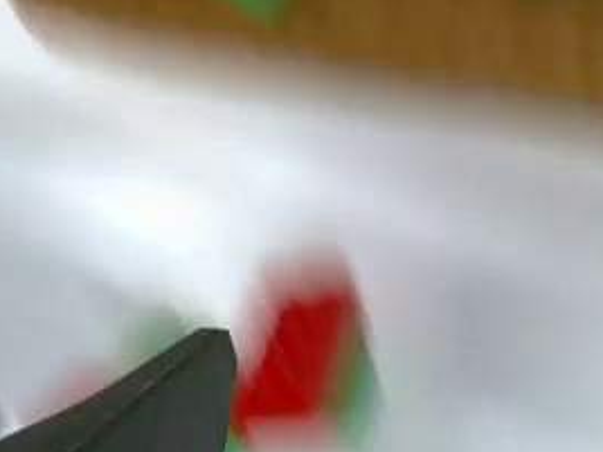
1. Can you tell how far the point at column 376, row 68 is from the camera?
27.0 centimetres
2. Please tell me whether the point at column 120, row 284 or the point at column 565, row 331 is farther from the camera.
the point at column 120, row 284
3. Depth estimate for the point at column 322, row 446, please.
34.7 centimetres
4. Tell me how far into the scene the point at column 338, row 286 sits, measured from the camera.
33.7 centimetres
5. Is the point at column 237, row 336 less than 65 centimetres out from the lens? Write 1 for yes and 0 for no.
1
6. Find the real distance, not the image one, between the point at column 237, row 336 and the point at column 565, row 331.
13.3 centimetres
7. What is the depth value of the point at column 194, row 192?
37.3 centimetres
